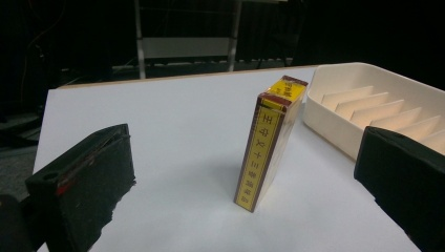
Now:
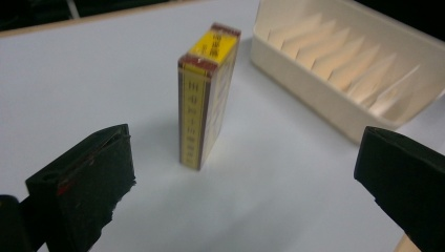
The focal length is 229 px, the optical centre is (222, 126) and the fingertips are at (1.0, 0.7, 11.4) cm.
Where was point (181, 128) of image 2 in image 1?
[244, 163]
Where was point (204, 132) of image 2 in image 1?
[267, 168]
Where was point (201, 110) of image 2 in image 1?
[270, 143]
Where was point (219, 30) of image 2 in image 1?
[290, 81]
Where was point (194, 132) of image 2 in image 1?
[257, 167]
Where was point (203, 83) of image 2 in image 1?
[277, 117]
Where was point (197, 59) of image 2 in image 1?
[274, 96]
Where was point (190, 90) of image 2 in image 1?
[263, 123]
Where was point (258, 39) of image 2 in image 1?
[312, 101]
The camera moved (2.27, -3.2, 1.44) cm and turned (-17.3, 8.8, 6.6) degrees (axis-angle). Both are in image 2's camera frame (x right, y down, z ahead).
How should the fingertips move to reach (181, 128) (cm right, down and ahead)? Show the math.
Match in image 1: (244, 163)
Lens distortion: small
With the camera's turn undone = (244, 163) rotated by (17.3, -8.8, -6.6) degrees = (209, 93)
Shift in y = 93 - 128 = -35 px
Pixels from centre = 93 - 126 = -33 px
Depth = (focal length × move down - pixels from centre × move ahead) / shift = (229 × (-3.2) - (-33) × 1.44) / (-35) = (-732.8 - (-47.52)) / (-35) = -685.28 / (-35) = 19.6 cm
Right of the camera = (x - centre x) × depth / focal length = (181 - 222) × 19.6 / 229 = -3.5 cm
Down from the camera = (y - centre y) × depth / focal length = (128 - 126) × 19.6 / 229 = 0.2 cm
Offset = (right, down, depth) - fingertips = (-3.5, 0.2, 19.6) - (1.0, 0.7, 11.4) = (-4.5, -0.5, 8.2) cm
Would the fingertips close on that exact spot? no
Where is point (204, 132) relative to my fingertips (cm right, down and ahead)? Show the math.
Match in image 1: (267, 168)
Lens distortion: small
With the camera's turn undone = (267, 168) rotated by (17.3, -8.8, -6.6) degrees = (231, 95)
Shift in y = 95 - 132 = -37 px
Pixels from centre = 95 - 126 = -31 px
Depth = (focal length × move down - pixels from centre × move ahead) / shift = (229 × (-3.2) - (-31) × 1.44) / (-37) = (-732.8 - (-44.64)) / (-37) = -688.16 / (-37) = 18.6 cm
Right of the camera = (x - centre x) × depth / focal length = (204 - 222) × 18.6 / 229 = -1.5 cm
Down from the camera = (y - centre y) × depth / focal length = (132 - 126) × 18.6 / 229 = 0.5 cm
Offset = (right, down, depth) - fingertips = (-1.5, 0.5, 18.6) - (1.0, 0.7, 11.4) = (-2.5, -0.2, 7.2) cm
Would the fingertips close on that exact spot? no
